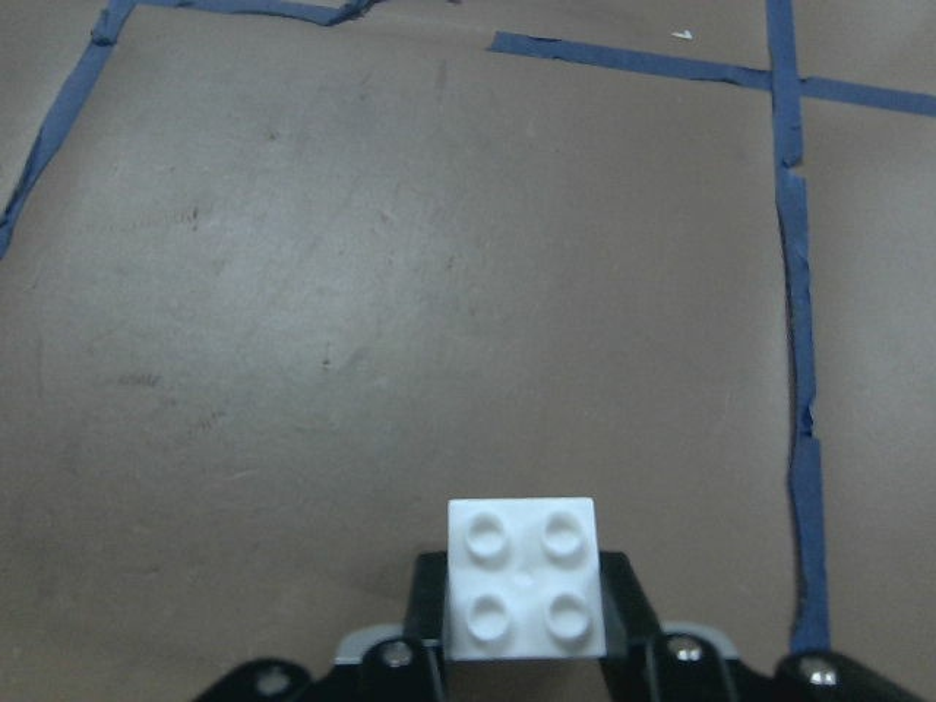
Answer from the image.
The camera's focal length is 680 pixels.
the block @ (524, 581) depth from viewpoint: 14.2 cm
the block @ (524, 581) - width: 3.1 cm
